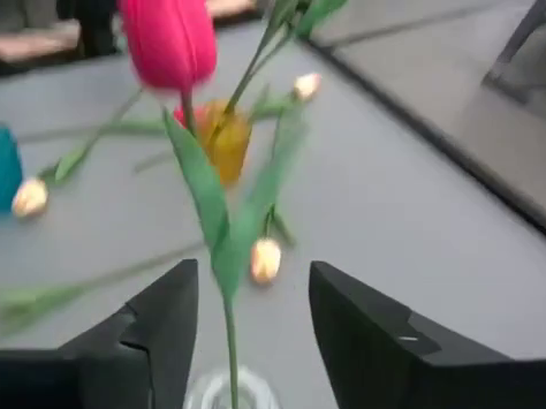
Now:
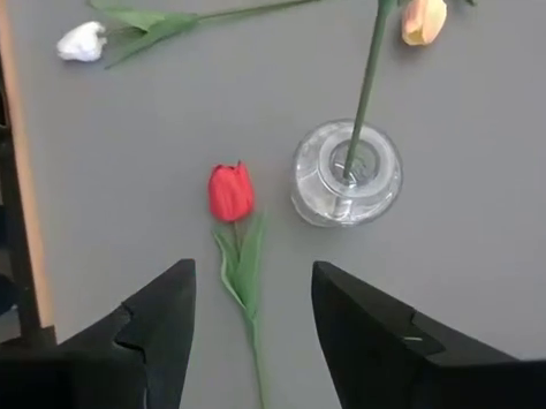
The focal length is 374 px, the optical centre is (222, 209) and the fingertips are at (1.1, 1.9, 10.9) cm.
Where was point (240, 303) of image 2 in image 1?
out of view
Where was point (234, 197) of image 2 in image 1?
out of view
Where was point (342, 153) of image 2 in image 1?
[226, 399]
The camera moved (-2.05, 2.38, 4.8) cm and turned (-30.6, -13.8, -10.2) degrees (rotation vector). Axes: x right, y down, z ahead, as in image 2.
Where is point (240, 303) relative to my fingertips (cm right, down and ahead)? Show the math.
In image 1: out of view, so can't triangulate
Depth ≈ 29.8 cm
Right of the camera = (x − centre x) × depth ÷ focal length = (240 − 222) × 29.8 ÷ 374 = 1.4 cm
Down from the camera = (y − centre y) × depth ÷ focal length = (303 − 209) × 29.8 ÷ 374 = 7.5 cm
Offset = (right, down, depth) − fingertips = (1.4, 7.5, 29.8) − (1.1, 1.9, 10.9) = (0.3, 5.6, 18.9) cm
Between the fingers? no
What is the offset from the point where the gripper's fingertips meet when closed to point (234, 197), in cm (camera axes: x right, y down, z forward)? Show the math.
In image 1: out of view, so can't triangulate
Depth ≈ 29.3 cm
Right of the camera = (x − centre x) × depth ÷ focal length = (234 − 222) × 29.3 ÷ 374 = 0.9 cm
Down from the camera = (y − centre y) × depth ÷ focal length = (197 − 209) × 29.3 ÷ 374 = -0.9 cm
Offset = (right, down, depth) − fingertips = (0.9, -0.9, 29.3) − (1.1, 1.9, 10.9) = (-0.2, -2.8, 18.4) cm
Between the fingers? no
